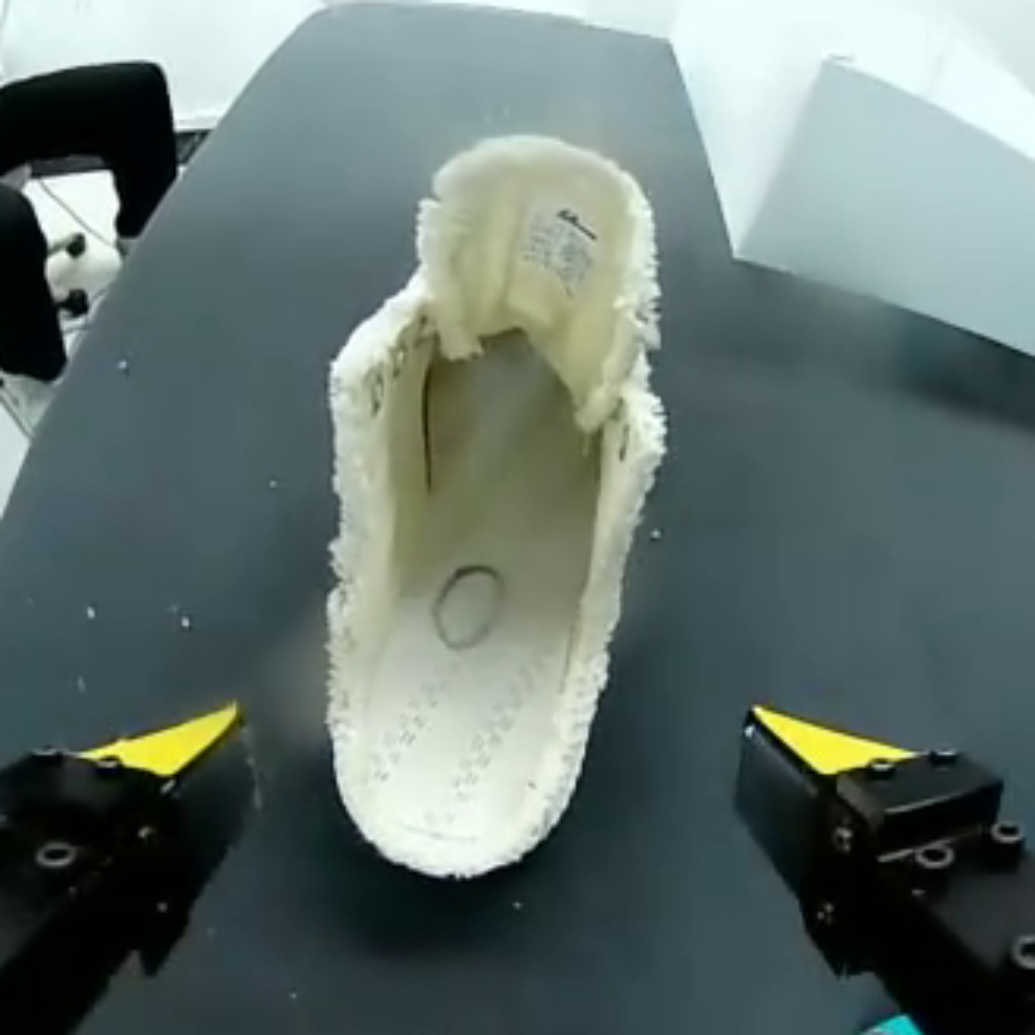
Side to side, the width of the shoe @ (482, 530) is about 7 cm.
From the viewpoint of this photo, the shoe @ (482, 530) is 23 cm away.
